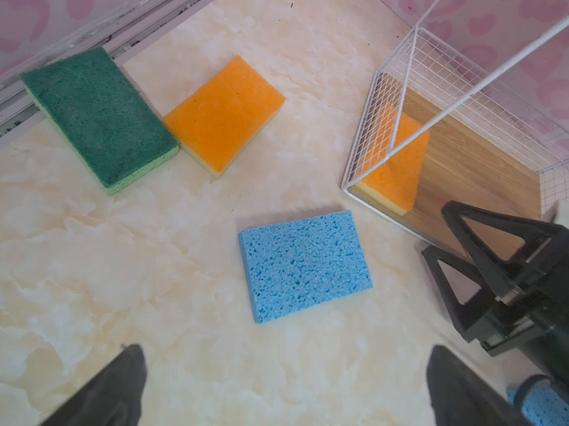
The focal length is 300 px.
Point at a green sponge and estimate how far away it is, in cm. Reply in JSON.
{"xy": [82, 90], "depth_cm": 25.8}
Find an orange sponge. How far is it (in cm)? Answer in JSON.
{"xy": [388, 185], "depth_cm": 32.5}
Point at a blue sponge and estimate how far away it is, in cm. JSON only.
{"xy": [305, 261], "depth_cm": 27.9}
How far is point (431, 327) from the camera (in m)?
0.320
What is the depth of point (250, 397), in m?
0.241
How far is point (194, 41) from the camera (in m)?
0.341
